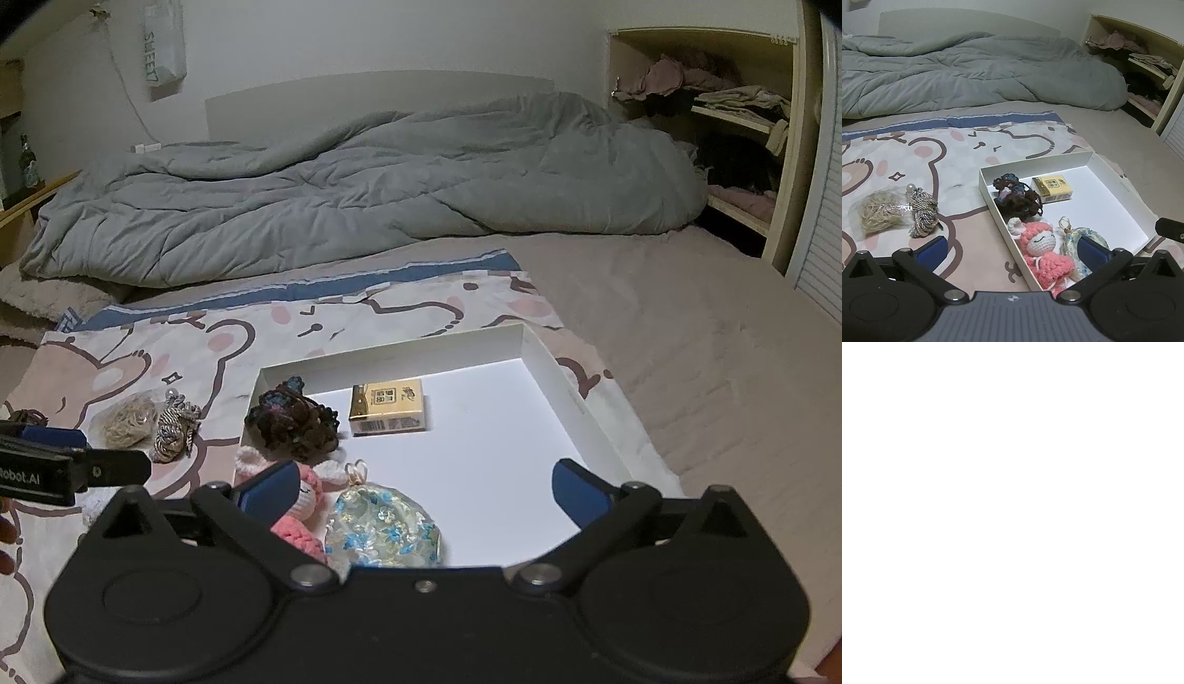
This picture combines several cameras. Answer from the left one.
Of the point at (x=166, y=98) and the point at (x=316, y=539), which is a longer way from the camera? -> the point at (x=166, y=98)
Please report the distance between the lens and the point at (x=651, y=398). -> approximately 43.0 cm
depth check: the point at (x=610, y=118) vs the point at (x=140, y=211), which is farther -> the point at (x=610, y=118)
Does the camera see the point at (x=371, y=81) from a shorter distance than the blue floral pouch near (x=382, y=529)? -> nope
How far from the point at (x=610, y=118) is the blue floral pouch near (x=382, y=529)? -> approximately 130.0 cm
The point at (x=316, y=539) to the point at (x=371, y=81), how far? -> approximately 124.2 cm
Are the camera and the point at (x=652, y=331) separated by more than 100 cm? -> nope
Kindly provide the distance between the point at (x=651, y=398) and the point at (x=140, y=211). -> approximately 106.9 cm
